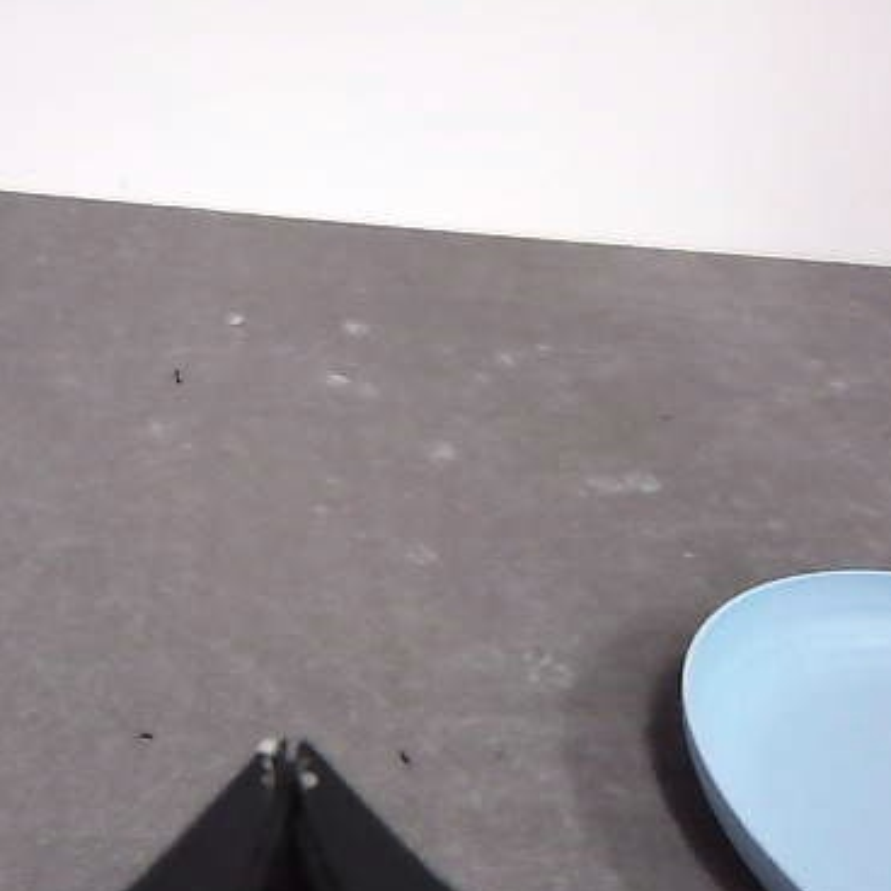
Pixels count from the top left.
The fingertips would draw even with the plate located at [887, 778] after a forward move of 164 millimetres.
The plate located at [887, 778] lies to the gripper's right.
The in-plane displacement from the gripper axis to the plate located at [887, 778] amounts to 174 millimetres right and 101 millimetres down.
